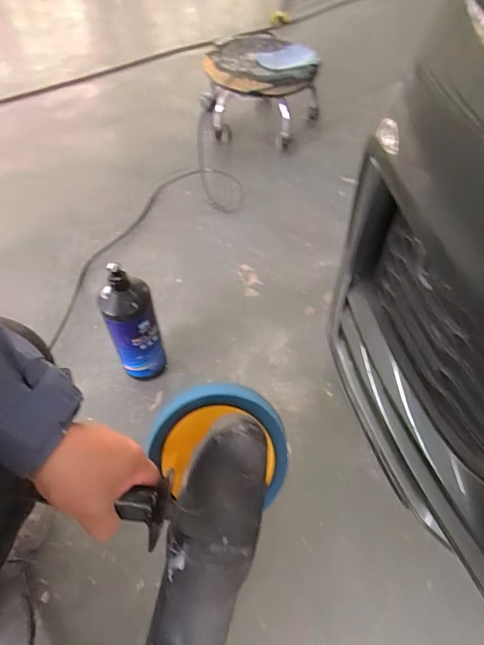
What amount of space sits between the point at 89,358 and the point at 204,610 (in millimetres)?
558

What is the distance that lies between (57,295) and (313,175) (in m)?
0.74

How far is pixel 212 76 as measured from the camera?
3.832 ft

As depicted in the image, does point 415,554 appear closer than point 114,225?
Yes

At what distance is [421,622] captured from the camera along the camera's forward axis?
0.56m

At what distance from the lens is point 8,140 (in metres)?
1.36

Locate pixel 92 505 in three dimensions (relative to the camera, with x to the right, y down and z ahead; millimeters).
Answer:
(-115, 140, 318)

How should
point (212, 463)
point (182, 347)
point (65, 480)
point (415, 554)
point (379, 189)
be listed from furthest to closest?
point (182, 347)
point (415, 554)
point (379, 189)
point (212, 463)
point (65, 480)

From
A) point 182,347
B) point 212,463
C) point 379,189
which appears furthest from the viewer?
point 182,347

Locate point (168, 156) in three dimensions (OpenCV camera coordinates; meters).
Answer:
(-0.216, -0.490, 1.229)

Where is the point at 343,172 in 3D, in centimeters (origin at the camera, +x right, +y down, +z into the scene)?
(27.8, -41.0, 113.3)

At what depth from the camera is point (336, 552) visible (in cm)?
60.7

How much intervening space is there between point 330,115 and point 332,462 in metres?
1.12

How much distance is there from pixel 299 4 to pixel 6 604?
7.679ft

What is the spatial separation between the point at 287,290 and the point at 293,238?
0.568 ft

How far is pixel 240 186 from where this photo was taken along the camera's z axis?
3.701 feet

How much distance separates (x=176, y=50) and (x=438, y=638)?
193.4 cm

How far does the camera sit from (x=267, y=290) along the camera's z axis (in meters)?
0.92

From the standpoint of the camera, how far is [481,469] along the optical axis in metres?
0.39

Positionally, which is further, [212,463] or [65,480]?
[212,463]

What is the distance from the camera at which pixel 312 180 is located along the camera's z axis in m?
1.16

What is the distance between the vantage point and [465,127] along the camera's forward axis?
0.50 meters
